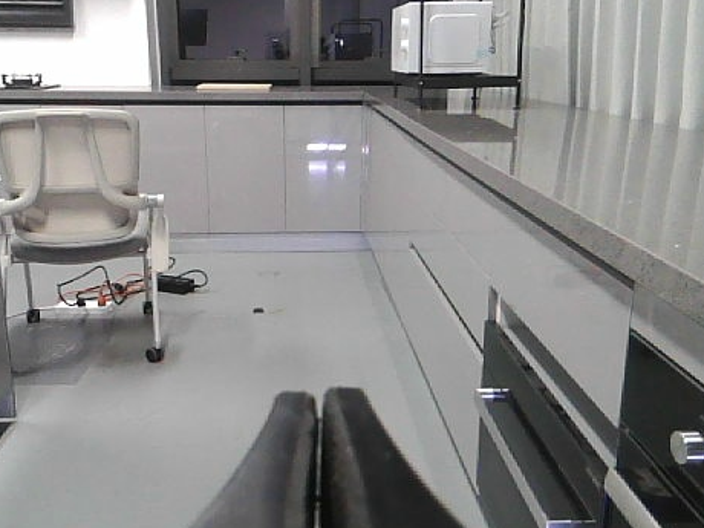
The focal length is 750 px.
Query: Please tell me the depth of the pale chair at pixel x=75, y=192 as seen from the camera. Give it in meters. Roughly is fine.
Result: 2.38
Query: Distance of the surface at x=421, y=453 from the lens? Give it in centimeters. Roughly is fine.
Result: 197
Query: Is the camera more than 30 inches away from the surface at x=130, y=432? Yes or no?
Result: yes
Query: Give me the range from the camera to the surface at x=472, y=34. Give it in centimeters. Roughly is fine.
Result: 271
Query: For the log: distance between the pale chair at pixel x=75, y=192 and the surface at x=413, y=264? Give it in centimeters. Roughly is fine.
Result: 110
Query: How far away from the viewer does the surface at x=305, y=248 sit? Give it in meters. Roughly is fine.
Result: 3.97
